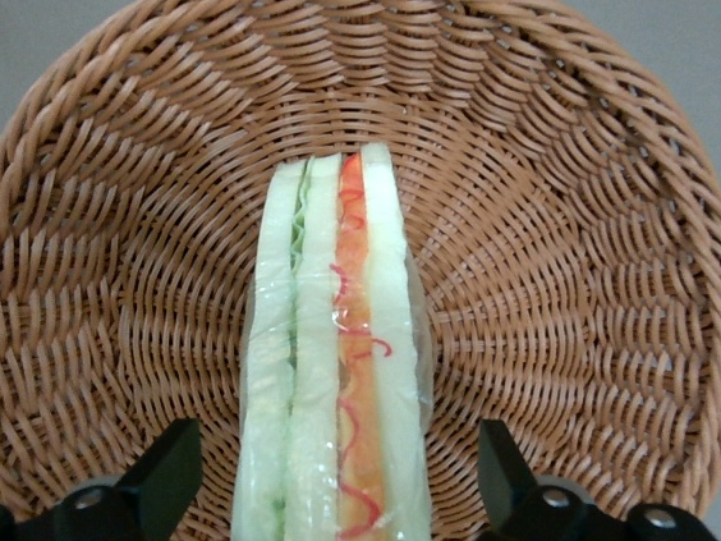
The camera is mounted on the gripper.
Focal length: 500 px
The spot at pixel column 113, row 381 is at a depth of 22.7cm.
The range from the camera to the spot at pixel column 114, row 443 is 22.3cm.
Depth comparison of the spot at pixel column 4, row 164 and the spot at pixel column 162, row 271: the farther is the spot at pixel column 162, row 271.
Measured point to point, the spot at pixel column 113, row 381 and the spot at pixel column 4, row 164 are 10.1cm apart.
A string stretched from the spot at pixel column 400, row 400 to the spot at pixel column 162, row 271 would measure 13.5cm.
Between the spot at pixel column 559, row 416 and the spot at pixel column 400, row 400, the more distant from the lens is the spot at pixel column 559, row 416.
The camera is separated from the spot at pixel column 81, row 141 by 18.3cm.
